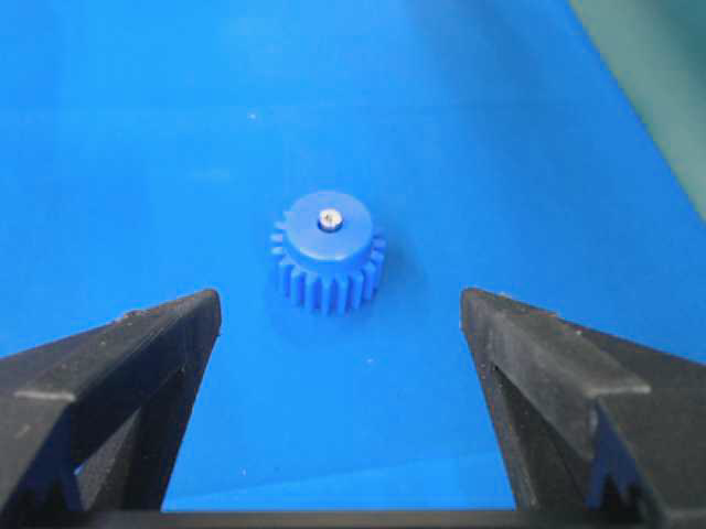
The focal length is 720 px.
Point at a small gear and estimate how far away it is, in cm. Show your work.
Pixel: (327, 243)
Opposite edges: (328, 192), (328, 312)
Span in pixels = 312 - 192 = 120 px
Physical span ≈ 6.7 cm
Distance from the camera = focal length * physical span / span in pixels = 720 * 6.7 / 120 = 40.2 cm
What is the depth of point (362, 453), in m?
0.352
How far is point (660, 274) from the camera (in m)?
0.437
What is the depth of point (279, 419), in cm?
35.9
